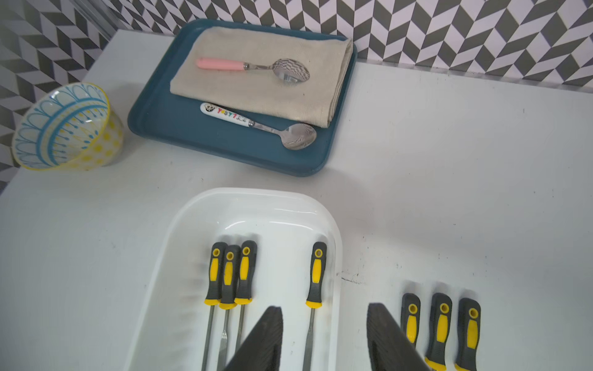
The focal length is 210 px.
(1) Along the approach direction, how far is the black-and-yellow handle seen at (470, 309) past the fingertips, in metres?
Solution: 0.076 metres
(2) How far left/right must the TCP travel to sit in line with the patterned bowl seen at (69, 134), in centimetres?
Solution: 36.5 centimetres to the left
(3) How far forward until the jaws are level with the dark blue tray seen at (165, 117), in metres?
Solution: 0.275 metres
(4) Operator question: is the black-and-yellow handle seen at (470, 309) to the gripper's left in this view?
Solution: No
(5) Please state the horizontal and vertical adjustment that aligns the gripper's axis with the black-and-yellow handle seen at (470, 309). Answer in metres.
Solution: 0.156 metres to the right; 0.102 metres down
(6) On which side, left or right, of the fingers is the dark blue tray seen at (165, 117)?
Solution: Left
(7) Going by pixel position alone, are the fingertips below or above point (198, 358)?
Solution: Above
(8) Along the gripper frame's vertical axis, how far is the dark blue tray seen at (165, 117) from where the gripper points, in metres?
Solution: 0.041 metres up
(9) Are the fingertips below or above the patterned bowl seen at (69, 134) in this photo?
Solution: Below
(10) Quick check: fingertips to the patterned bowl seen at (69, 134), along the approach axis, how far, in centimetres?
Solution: 24.9 centimetres
